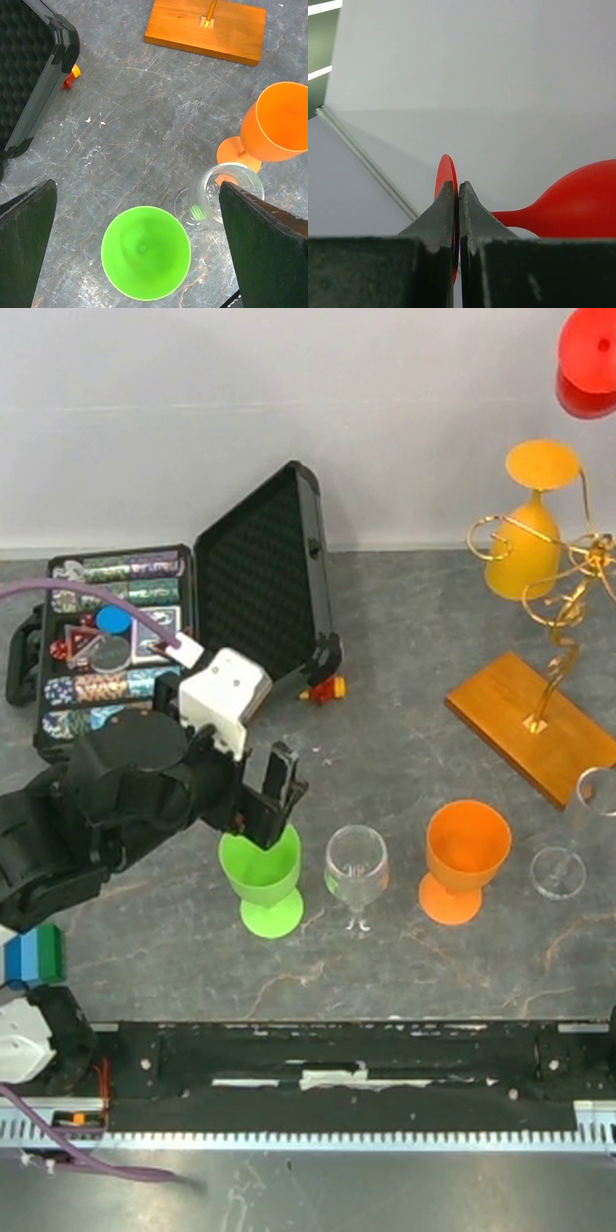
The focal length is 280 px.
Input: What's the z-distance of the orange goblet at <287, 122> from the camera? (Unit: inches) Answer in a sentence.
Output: The orange goblet at <287, 122> lies at roughly 13.7 in from the camera.
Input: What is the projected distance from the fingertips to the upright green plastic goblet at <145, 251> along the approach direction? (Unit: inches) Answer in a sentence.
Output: Depth-wise, along the approach, the upright green plastic goblet at <145, 251> lies in front of the fingers by 1.9 in.
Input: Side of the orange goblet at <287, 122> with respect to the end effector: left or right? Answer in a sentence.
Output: To line up with the orange goblet at <287, 122>, the gripper must shift right.
